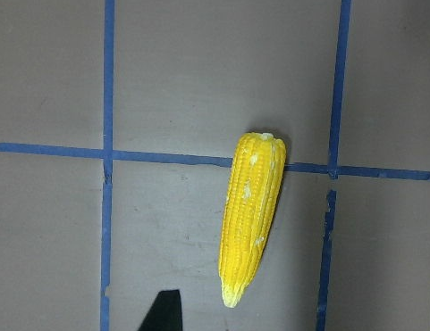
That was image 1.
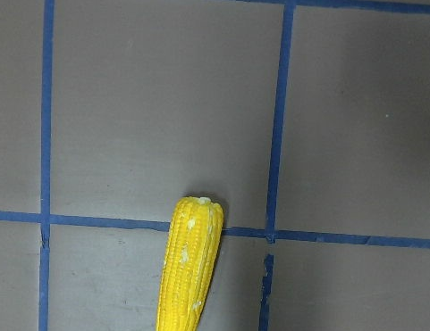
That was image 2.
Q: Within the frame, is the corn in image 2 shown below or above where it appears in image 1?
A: below
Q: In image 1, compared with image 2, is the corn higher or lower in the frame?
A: higher
